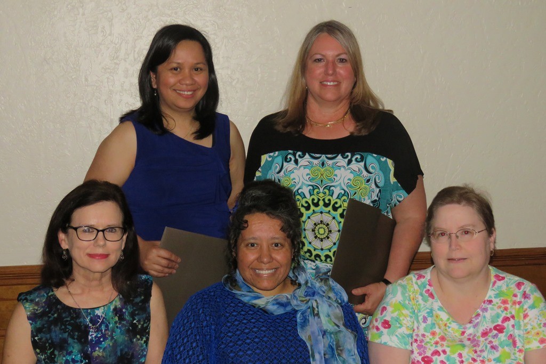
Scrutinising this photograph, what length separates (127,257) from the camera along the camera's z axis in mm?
2250

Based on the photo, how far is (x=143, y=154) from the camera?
8.00ft

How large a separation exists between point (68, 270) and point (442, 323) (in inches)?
49.6

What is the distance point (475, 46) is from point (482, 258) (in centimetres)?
153

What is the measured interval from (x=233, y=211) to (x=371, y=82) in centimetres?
131

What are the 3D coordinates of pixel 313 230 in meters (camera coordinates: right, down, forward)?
(0.15, 0.18, 2.36)

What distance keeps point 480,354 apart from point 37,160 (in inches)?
83.0

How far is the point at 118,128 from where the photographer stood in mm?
2455

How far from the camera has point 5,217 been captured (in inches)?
120

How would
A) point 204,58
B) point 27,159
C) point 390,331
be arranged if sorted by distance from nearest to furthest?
point 390,331, point 204,58, point 27,159

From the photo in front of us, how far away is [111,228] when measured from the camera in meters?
2.16

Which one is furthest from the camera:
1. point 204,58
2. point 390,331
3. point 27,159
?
point 27,159

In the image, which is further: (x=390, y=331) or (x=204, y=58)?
(x=204, y=58)

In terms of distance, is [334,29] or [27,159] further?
[27,159]

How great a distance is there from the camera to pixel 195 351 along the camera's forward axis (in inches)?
78.8

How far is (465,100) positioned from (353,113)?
3.44 feet

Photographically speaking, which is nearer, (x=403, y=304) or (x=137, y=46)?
(x=403, y=304)

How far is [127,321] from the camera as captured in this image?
2.20 m

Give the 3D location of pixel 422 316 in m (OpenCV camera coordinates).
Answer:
(0.49, 0.44, 2.12)

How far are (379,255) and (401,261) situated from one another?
0.08 meters

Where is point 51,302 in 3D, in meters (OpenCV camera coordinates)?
(-0.73, 0.40, 2.15)

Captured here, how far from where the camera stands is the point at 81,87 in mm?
3029

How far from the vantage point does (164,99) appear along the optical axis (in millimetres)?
2486
